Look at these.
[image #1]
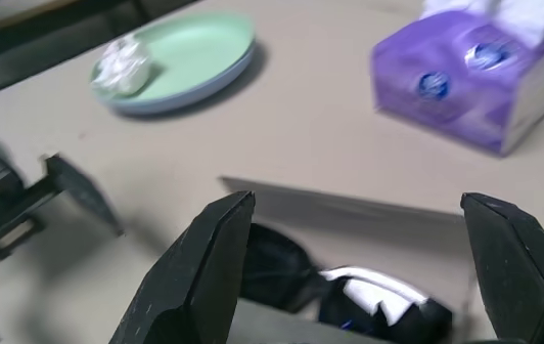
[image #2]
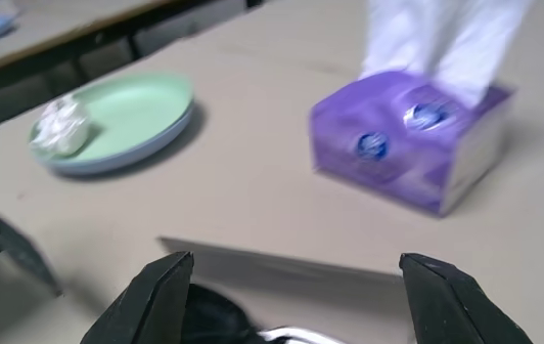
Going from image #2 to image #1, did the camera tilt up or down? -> Down
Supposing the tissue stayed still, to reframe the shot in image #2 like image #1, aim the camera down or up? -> Down
